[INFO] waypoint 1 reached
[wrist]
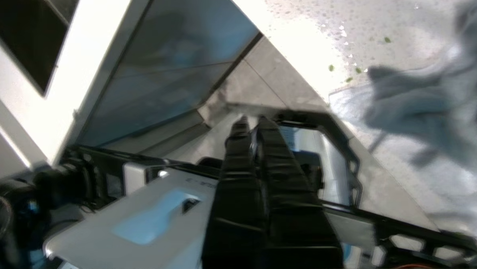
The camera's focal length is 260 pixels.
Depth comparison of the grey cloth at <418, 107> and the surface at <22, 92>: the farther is the surface at <22, 92>.
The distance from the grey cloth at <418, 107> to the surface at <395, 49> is 73 mm.
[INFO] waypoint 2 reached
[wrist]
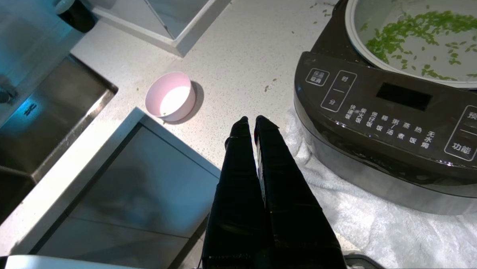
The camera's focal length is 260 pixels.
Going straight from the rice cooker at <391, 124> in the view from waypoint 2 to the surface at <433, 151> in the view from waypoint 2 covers 39 mm.
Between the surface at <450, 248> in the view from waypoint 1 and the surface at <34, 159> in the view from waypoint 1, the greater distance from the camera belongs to the surface at <34, 159> in the view from waypoint 1.
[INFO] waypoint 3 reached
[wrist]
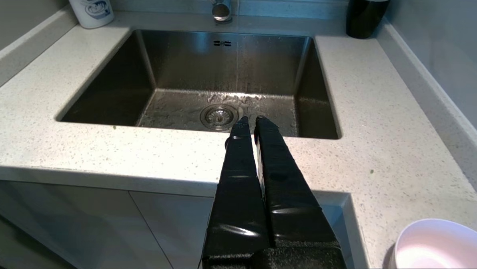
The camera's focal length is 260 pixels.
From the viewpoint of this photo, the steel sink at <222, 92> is 834 mm away.
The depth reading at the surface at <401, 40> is 573 mm.
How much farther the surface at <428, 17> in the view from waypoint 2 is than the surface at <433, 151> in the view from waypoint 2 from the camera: 183 mm.
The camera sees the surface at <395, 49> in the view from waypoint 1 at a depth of 294 mm.
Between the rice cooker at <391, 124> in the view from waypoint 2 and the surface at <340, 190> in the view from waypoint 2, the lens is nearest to the rice cooker at <391, 124> in the view from waypoint 2.
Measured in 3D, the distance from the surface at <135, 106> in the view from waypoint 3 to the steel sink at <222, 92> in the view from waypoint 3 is 269 mm.
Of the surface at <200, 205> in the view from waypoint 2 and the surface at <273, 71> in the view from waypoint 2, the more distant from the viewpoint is the surface at <200, 205> in the view from waypoint 2.
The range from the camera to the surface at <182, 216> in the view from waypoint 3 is 466 mm.
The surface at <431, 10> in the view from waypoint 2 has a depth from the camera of 396 mm.
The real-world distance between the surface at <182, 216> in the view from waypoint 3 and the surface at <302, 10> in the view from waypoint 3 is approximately 638 mm.
